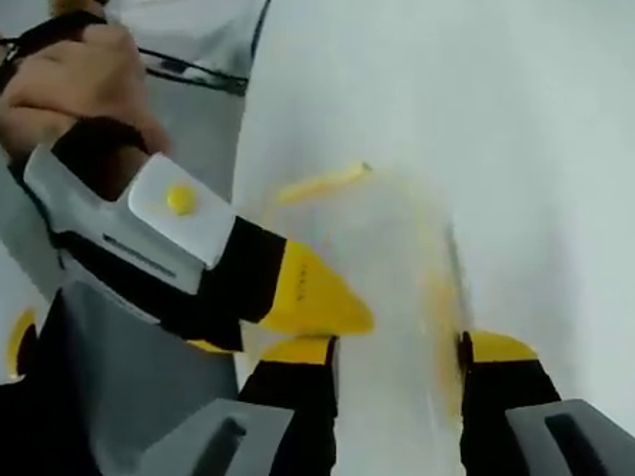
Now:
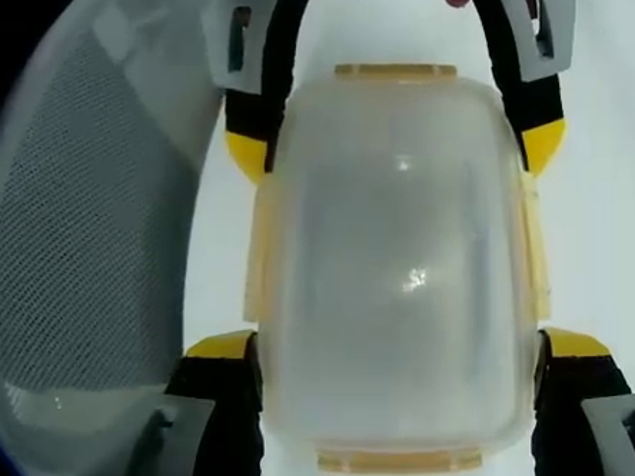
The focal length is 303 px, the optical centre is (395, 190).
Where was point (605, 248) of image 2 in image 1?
[595, 273]
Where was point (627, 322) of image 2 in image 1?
[622, 355]
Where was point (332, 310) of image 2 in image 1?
hidden
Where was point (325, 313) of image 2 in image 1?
hidden
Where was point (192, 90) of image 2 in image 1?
[206, 171]
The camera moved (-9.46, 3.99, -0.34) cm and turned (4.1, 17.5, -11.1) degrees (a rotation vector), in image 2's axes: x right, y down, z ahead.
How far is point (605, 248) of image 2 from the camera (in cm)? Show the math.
Match in image 1: (595, 273)
Lens distortion: too large to triangulate
Estimated depth ≈ 18.1 cm
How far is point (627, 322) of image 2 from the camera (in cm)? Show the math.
Match in image 1: (622, 355)
Lens distortion: too large to triangulate
Estimated depth ≈ 15.9 cm
